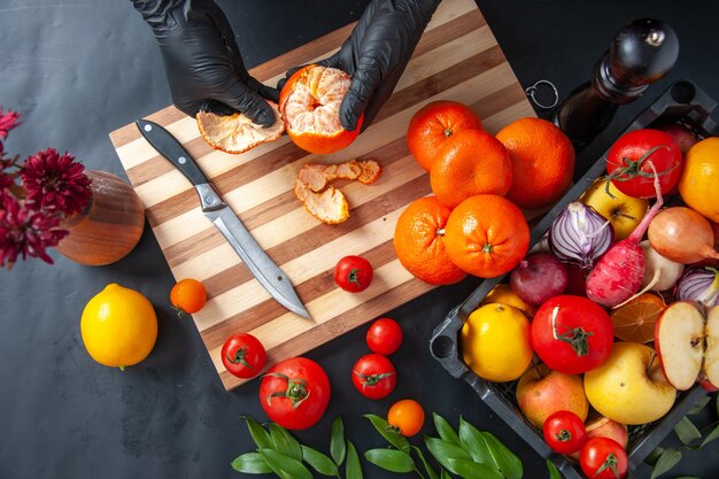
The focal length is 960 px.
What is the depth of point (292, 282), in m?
0.921
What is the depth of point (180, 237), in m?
0.928
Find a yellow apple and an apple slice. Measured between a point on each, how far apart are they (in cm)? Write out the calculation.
Yellow apple: at (629, 385), depth ≈ 78.0 cm
Apple slice: at (681, 344), depth ≈ 76.9 cm
Gap across the image ≈ 5.2 cm
Depth gap = 78.0 - 76.9 = 1.1 cm
Straight-line distance = √(gap across the image² + depth gap²) = √(5.2² + 1.1²) = 5.3 cm
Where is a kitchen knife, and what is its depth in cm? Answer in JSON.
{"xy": [224, 218], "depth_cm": 91.8}
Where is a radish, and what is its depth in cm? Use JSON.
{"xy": [623, 263], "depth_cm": 78.3}
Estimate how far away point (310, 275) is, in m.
0.923
